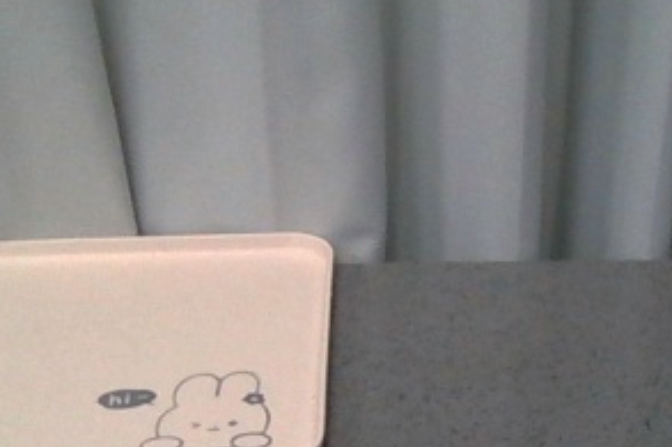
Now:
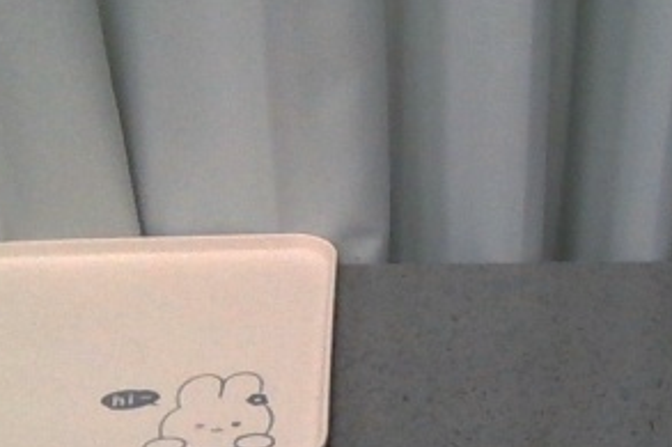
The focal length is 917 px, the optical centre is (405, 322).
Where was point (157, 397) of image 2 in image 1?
[153, 396]
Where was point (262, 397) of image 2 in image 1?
[259, 396]
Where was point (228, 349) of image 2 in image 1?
[224, 348]
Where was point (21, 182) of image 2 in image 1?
[18, 182]
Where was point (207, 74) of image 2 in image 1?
[203, 74]
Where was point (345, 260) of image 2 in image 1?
[341, 259]
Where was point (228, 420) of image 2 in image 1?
[224, 419]
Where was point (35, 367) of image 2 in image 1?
[32, 367]
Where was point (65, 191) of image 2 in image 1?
[62, 191]
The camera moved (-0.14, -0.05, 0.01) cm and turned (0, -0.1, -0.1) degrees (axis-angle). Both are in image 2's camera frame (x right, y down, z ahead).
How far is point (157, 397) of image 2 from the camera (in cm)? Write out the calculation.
Match in image 1: (153, 396)
Lens distortion: small
Without the rotation = (153, 396) rotated by (0, 0.1, 0.1) degrees = (155, 396)
Parallax in x = 155 - 157 = -2 px, too small to triangulate
Depth ~ 52.0 cm
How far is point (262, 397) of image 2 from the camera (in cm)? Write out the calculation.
Match in image 1: (259, 396)
Lens distortion: small
Without the rotation = (259, 396) rotated by (0, 0.1, 0.1) degrees = (261, 396)
Parallax in x = 261 - 262 = -1 px, too small to triangulate
Depth ~ 51.7 cm
